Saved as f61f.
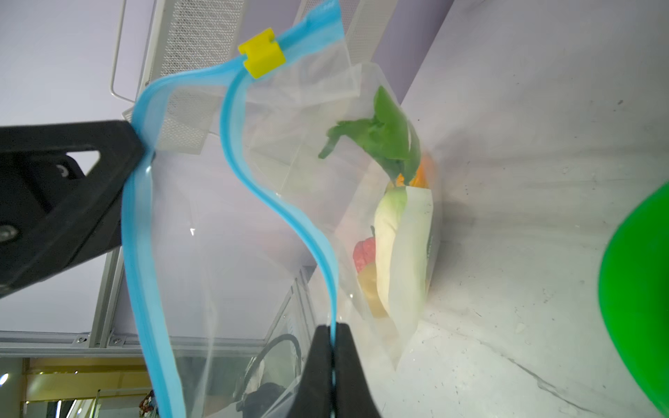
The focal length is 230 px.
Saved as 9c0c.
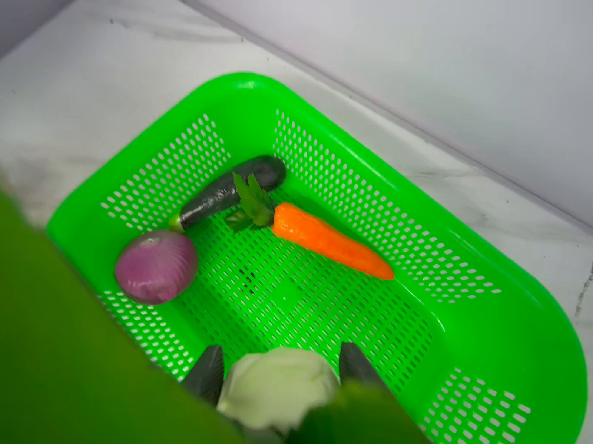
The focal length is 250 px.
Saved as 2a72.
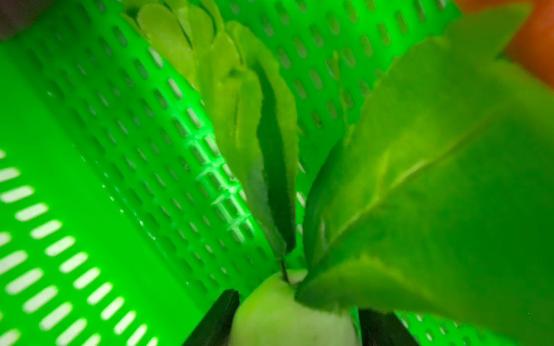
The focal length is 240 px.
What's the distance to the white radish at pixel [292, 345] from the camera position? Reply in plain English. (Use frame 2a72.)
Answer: Roughly 6.6 cm.
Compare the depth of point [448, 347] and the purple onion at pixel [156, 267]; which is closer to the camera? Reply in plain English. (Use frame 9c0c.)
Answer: The purple onion at pixel [156, 267] is nearer.
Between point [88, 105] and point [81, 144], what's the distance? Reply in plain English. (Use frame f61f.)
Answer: Around 38.2 cm.
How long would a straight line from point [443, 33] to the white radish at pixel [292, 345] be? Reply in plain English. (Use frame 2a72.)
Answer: It's about 10.6 cm.
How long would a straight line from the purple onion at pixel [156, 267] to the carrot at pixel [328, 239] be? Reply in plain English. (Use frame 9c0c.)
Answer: ~17.0 cm
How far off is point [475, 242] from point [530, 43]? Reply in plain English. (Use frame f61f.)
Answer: Roughly 23.1 cm.
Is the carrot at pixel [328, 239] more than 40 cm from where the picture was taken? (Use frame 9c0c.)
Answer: No
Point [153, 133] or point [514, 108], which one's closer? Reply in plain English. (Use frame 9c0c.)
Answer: Point [153, 133] is closer to the camera.
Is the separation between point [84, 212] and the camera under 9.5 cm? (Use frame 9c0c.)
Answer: No
